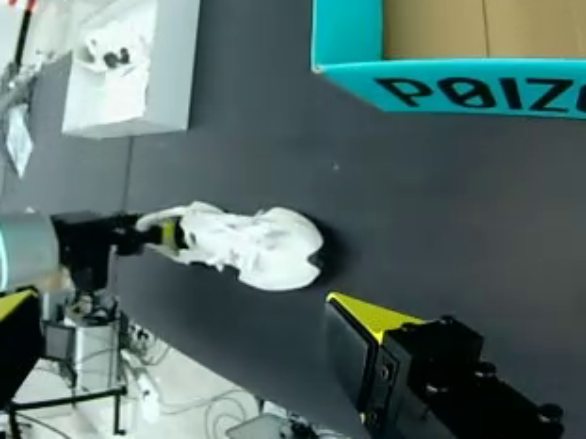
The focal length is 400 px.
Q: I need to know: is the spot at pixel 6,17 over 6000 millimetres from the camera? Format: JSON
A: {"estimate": false}
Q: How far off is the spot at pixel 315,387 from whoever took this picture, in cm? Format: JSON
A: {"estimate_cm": 52.1}
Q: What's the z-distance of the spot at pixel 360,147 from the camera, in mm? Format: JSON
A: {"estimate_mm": 493}
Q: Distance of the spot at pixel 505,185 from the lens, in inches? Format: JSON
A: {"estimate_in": 15.2}
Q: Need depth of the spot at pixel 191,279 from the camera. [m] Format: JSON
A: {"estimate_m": 0.676}
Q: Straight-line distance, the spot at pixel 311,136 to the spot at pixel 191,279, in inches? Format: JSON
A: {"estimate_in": 12.9}
